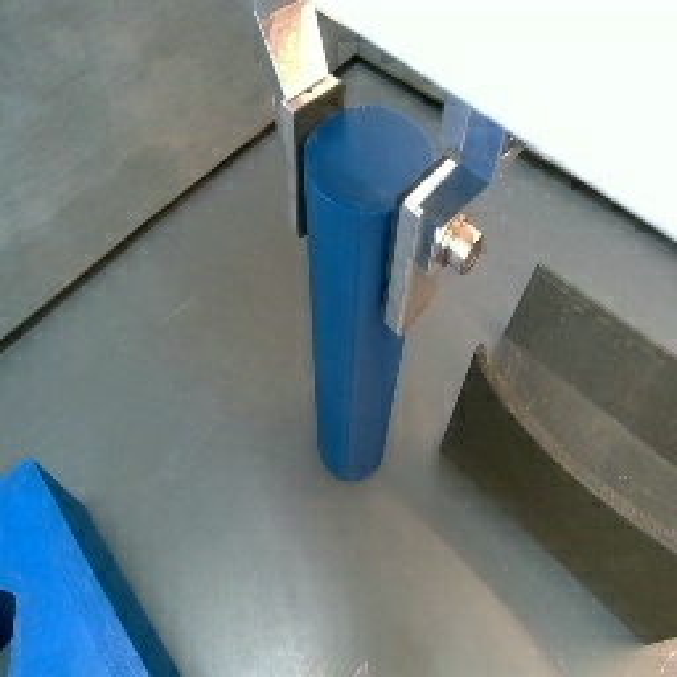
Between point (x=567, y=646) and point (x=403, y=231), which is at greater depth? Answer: Point (x=567, y=646)
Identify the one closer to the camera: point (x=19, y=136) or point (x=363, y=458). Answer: Point (x=363, y=458)
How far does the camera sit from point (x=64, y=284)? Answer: Around 0.294 meters
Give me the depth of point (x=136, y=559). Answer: Around 0.218 meters
